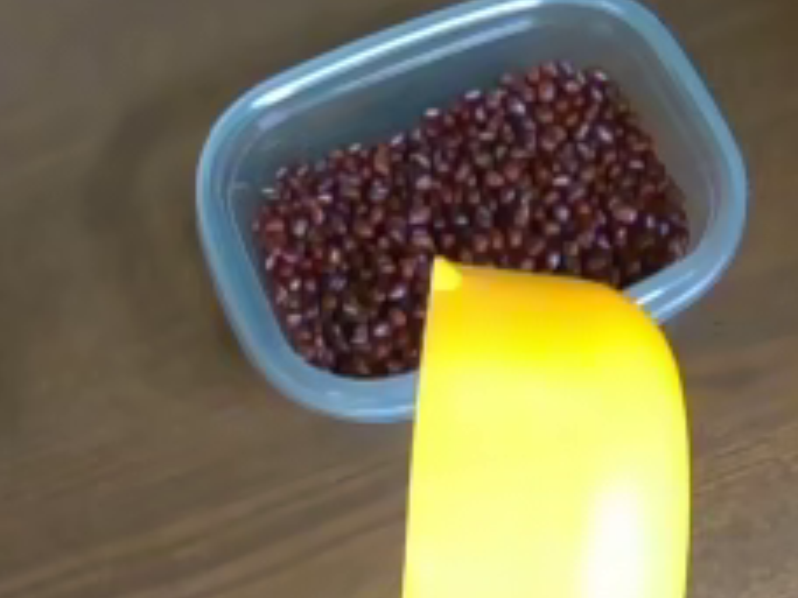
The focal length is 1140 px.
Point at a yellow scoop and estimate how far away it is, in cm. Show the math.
Position in the image: (547, 543)
Edge pixels: (411, 519), (687, 540)
Span in pixels = √((687 - 411)² + (540 - 519)²) = 277 px
True span ≈ 2.6 cm
Distance = focal length · true span / span in pixels = 1140 · 2.6 / 277 = 10.7 cm
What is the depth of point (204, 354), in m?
0.41
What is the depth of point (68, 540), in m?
0.38
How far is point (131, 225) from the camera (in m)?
0.42
